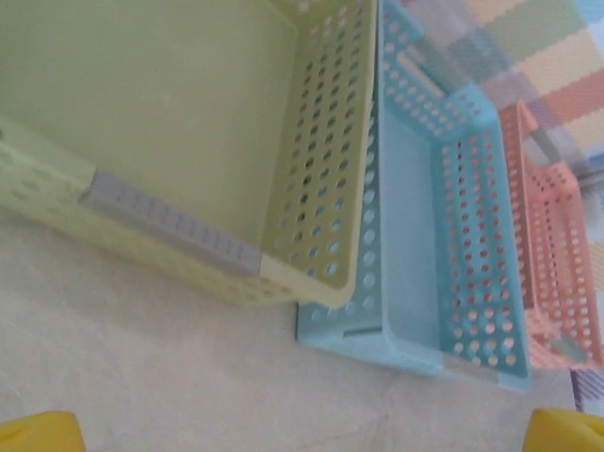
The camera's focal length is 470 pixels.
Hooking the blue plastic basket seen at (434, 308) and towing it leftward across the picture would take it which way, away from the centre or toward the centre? toward the centre
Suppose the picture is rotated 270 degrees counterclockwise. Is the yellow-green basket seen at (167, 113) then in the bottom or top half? top
